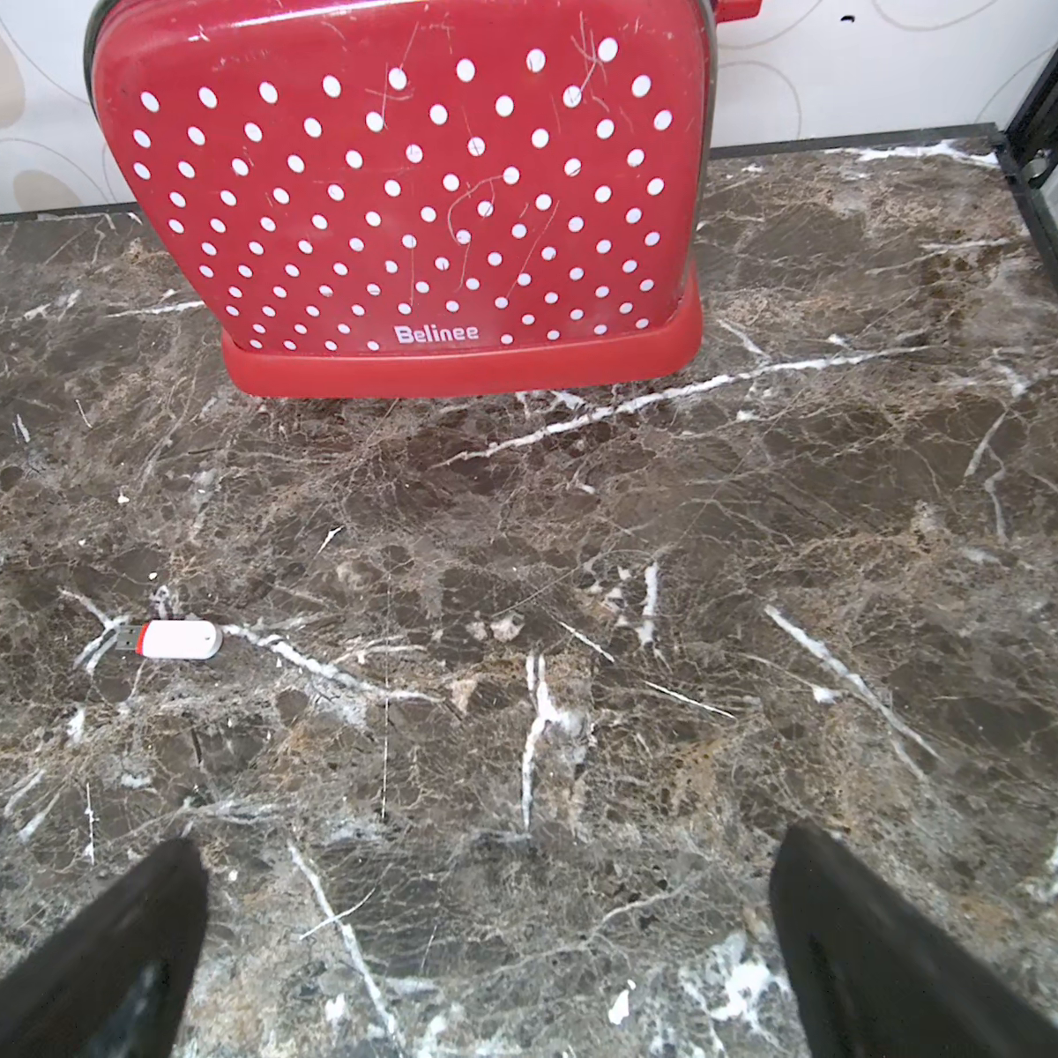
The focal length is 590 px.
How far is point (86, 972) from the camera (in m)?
0.068
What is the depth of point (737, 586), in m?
0.286
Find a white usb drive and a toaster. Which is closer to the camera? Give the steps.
White usb drive: at (175, 639), depth ≈ 30.6 cm
Toaster: at (410, 203), depth ≈ 24.3 cm
Comparison: 24.3 < 30.6
Answer: toaster
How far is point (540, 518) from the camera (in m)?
0.314
